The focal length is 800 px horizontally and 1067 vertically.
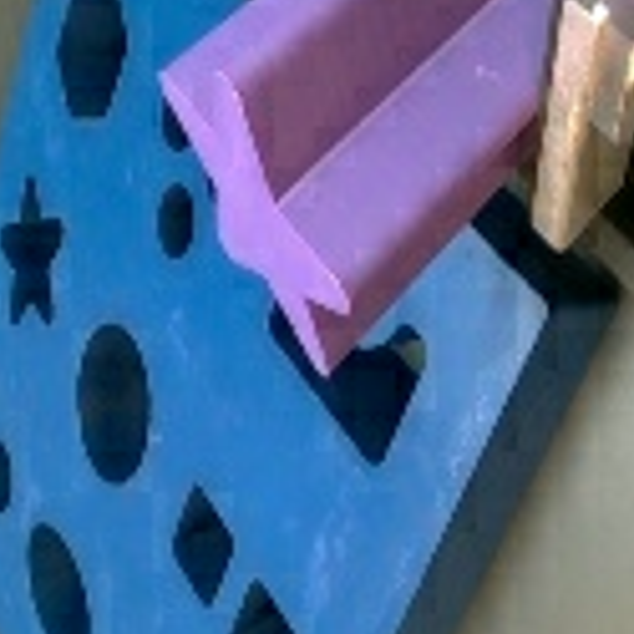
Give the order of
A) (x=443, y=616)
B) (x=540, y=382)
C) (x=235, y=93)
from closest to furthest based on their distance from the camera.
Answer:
(x=235, y=93) < (x=540, y=382) < (x=443, y=616)

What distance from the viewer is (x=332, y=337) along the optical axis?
0.410ft

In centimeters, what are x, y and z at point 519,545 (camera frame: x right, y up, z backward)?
(6.3, -5.3, -24.4)

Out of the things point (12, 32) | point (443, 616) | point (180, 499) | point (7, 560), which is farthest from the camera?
point (12, 32)

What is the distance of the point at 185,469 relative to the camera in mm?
269

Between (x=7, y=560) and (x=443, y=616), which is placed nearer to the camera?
(x=443, y=616)

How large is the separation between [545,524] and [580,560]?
1.3 centimetres

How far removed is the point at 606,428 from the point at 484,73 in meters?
0.126

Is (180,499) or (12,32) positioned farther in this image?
(12,32)

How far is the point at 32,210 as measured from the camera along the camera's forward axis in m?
0.333

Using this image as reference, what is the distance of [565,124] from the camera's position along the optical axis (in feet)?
0.365

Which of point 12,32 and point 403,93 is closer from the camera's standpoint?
point 403,93

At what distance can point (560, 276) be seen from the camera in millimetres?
205

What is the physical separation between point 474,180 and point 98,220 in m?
0.206

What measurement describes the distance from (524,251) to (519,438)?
0.129ft

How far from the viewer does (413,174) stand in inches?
4.60

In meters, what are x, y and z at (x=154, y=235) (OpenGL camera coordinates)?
(-0.054, 0.021, -0.276)

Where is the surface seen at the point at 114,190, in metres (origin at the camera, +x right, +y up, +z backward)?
(-0.071, 0.034, -0.291)

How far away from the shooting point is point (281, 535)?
0.795ft

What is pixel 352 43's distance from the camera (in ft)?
0.398

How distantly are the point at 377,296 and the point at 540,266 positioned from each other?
9.7cm

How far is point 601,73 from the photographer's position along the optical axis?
10.4cm

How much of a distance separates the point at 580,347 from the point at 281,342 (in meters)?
0.088
